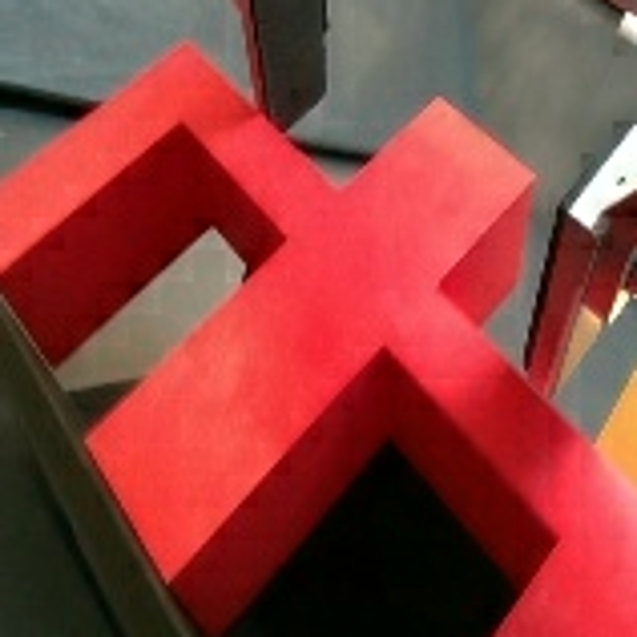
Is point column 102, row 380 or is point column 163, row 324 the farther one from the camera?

Point column 163, row 324.

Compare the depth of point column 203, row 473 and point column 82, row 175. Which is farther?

Point column 82, row 175.

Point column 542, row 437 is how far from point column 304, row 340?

1.9 inches.

